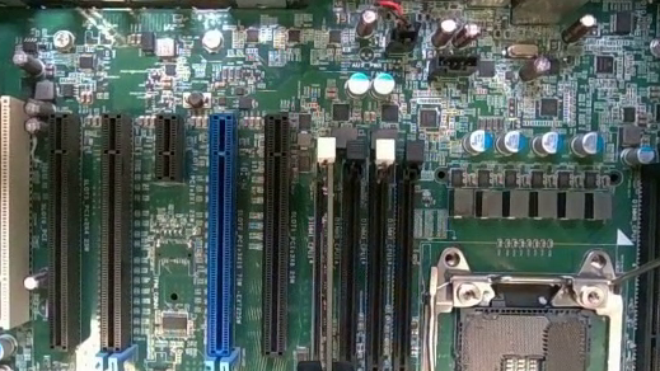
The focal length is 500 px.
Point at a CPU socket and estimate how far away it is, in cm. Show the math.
Pixel: (530, 358)
Opposite edges: (421, 358), (622, 361)
Size in the image = sqrt((622 - 421)^2 + (361 - 358)^2) = 201 px
Real size: about 7.8 cm
Distance from the camera = focal length * real size / size in the image = 500 * 7.8 / 201 = 19.4 cm
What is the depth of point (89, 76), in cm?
19.4
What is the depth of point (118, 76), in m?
0.194
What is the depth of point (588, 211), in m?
0.184
